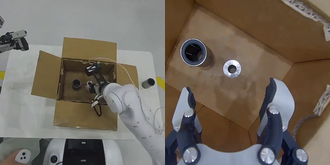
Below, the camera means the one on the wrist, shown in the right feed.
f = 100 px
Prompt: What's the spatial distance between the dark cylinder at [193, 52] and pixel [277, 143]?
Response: ~23.2 centimetres

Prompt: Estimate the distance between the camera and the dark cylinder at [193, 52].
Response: ~21.6 centimetres

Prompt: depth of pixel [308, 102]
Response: ~16.0 centimetres

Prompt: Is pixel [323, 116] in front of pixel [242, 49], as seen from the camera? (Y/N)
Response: Y

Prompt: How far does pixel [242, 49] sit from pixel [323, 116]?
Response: ~20.6 centimetres

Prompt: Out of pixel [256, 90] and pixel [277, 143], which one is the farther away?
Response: Pixel [256, 90]

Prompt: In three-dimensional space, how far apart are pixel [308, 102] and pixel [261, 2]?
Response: ~15.4 centimetres

